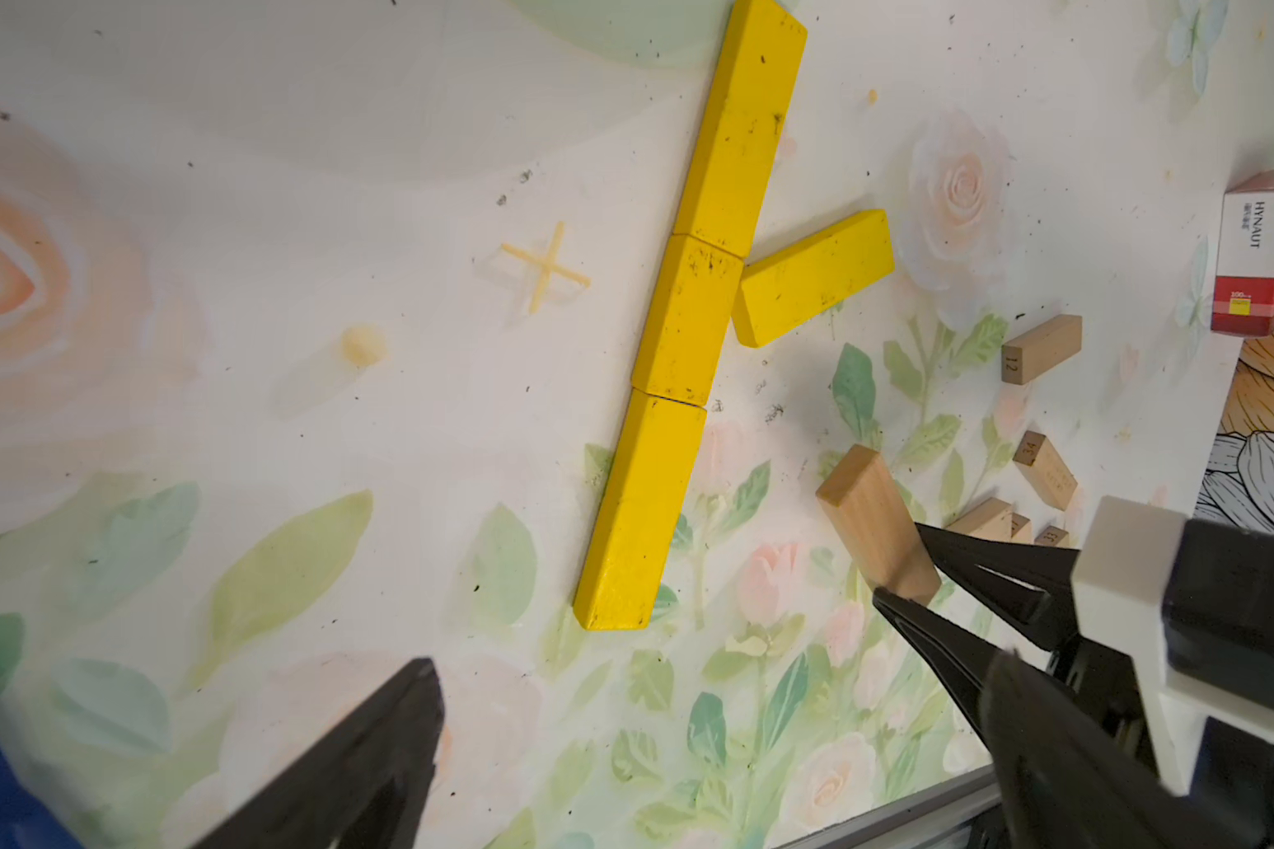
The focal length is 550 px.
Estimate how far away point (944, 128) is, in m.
0.300
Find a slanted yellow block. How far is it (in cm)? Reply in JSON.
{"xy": [761, 52], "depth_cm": 21.5}
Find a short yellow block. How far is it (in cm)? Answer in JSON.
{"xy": [700, 272], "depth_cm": 21.7}
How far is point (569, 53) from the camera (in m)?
0.191
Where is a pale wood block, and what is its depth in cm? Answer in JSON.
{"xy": [860, 499], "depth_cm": 22.9}
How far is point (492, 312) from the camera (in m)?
0.192
